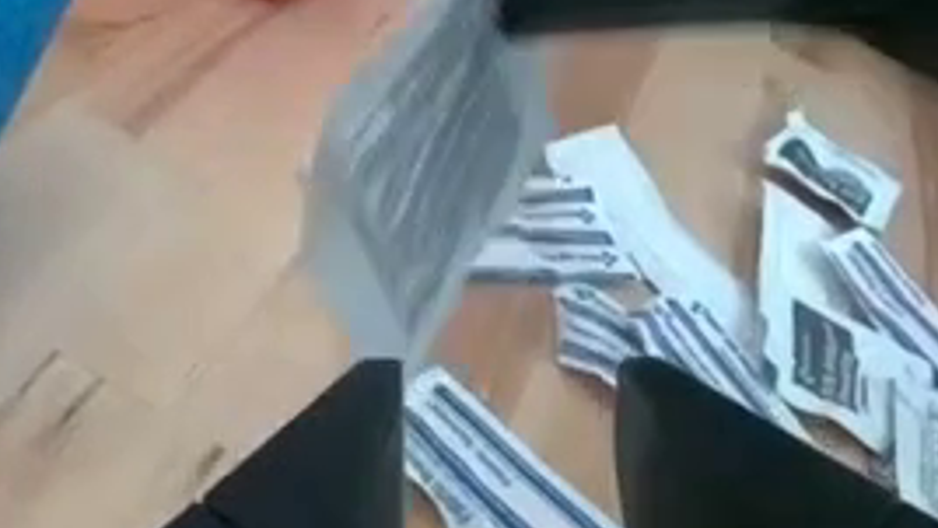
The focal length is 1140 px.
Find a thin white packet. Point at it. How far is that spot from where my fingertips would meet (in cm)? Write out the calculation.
Where the fingertips would meet: at (518, 418), depth ~ 11.0 cm
Thin white packet: at (838, 176), depth ~ 39.5 cm
Forward = object depth - fingertip depth = 39.5 - 11.0 = 28.5 cm
Right of the fingertips ~ 13.8 cm
Down from the fingertips ~ -3.4 cm
Straight-line distance = sqrt(forward**2 + right**2 + down**2) = sqrt(28.5**2 + 13.8**2 + (-3.4)**2) = 31.8 cm
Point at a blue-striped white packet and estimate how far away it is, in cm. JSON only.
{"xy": [526, 526], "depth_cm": 22.8}
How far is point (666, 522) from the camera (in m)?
0.09
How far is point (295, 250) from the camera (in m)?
0.27
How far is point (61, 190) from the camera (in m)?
0.25
